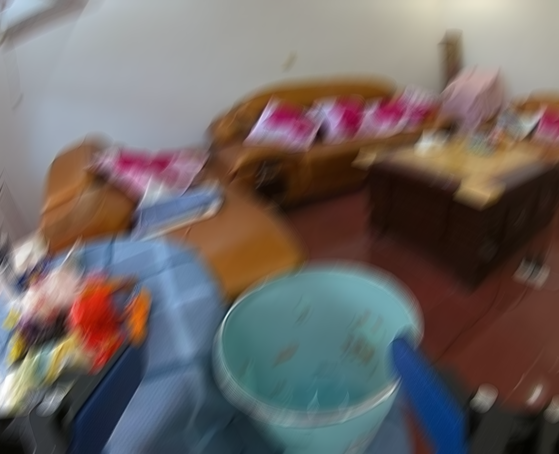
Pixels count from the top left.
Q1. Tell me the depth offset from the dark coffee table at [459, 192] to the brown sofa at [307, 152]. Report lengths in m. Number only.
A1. 1.04

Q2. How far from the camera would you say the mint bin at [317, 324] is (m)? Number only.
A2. 0.43

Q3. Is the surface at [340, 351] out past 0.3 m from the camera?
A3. yes

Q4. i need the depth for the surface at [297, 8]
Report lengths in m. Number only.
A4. 2.52

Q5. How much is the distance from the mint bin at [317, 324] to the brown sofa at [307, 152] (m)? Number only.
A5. 1.72

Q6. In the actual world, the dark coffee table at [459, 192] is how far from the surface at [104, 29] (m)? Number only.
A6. 2.84

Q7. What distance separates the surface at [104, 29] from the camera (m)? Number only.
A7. 1.89

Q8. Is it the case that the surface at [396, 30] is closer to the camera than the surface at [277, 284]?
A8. no

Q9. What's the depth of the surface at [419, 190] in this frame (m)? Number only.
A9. 1.23

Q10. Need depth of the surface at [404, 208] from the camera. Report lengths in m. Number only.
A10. 1.37

